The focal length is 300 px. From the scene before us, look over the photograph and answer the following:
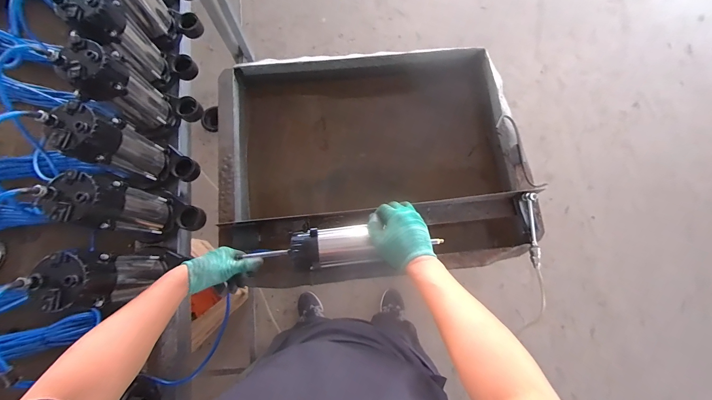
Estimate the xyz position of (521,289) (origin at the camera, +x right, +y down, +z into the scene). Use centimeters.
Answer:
(81.4, 44.2, 147.3)

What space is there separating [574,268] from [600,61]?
1.29 m

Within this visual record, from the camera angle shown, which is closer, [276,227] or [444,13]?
[276,227]

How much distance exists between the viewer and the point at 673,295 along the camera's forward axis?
1.53 meters

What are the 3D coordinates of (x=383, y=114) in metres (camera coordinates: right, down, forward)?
(0.089, -0.276, 0.963)

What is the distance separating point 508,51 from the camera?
1.97 metres

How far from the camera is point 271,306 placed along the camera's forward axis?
144.2cm

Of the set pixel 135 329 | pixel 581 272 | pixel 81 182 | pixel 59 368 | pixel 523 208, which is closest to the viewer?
pixel 59 368

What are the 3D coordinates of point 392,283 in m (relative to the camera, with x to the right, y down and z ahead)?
(0.173, 0.389, 1.403)

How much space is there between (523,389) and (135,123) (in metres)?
0.90

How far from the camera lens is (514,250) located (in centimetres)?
71.8

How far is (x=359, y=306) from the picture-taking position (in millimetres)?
1409

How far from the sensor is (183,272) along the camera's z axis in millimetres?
532

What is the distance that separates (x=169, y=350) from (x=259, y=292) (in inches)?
30.53

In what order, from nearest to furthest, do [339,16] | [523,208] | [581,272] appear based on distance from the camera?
[523,208], [581,272], [339,16]

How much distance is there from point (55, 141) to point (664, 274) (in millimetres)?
2408

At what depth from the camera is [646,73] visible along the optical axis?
1.88 m

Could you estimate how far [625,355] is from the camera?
1.50 m

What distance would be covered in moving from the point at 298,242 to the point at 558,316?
146.6 centimetres

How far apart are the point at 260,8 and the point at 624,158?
7.660ft

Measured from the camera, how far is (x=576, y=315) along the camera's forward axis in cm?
149.4

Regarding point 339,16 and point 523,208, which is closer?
point 523,208

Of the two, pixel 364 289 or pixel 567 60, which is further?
pixel 567 60
